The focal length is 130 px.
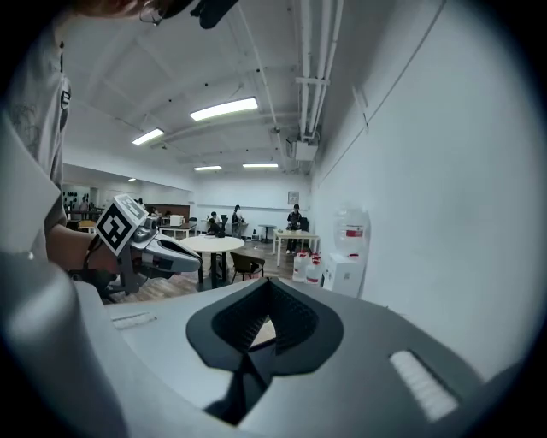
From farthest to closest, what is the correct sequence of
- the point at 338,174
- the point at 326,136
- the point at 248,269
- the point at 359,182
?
1. the point at 326,136
2. the point at 338,174
3. the point at 248,269
4. the point at 359,182

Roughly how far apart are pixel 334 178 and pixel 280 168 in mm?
3253

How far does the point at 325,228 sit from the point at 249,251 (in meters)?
2.323

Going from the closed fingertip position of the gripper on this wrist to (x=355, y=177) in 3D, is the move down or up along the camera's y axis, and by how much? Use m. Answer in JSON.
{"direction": "up", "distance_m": 0.497}

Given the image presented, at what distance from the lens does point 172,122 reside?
251.5cm

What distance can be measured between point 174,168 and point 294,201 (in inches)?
207.56

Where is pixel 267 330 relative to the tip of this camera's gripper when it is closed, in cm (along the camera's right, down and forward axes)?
(-1.7, 40.0, 30.9)

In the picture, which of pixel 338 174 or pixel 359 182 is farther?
pixel 338 174

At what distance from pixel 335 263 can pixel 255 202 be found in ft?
15.175

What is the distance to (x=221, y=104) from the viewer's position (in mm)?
1478

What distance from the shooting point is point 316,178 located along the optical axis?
3737mm

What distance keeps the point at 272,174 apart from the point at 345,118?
3.966 m

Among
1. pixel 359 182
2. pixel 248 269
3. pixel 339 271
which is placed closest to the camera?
pixel 339 271

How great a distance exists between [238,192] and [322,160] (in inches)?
146.68

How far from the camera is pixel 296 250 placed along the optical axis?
4.252 meters

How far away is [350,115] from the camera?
121.6 centimetres

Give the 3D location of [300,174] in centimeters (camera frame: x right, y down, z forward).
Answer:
(110.7, -171.8, 504.6)

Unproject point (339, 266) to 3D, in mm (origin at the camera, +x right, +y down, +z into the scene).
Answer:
(590, 443, 1033)

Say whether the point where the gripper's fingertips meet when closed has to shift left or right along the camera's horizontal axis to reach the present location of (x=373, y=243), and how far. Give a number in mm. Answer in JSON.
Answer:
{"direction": "right", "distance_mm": 848}

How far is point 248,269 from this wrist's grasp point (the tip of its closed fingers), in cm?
174.1

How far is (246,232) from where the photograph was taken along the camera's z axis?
18.213 ft

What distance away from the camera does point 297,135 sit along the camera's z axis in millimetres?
2875

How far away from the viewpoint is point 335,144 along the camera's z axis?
6.316ft

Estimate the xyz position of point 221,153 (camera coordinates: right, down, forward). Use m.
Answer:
(-1.869, -2.294, 4.274)

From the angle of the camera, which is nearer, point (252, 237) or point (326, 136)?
point (326, 136)

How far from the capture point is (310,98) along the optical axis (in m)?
1.564

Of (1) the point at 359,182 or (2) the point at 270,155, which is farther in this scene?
(2) the point at 270,155
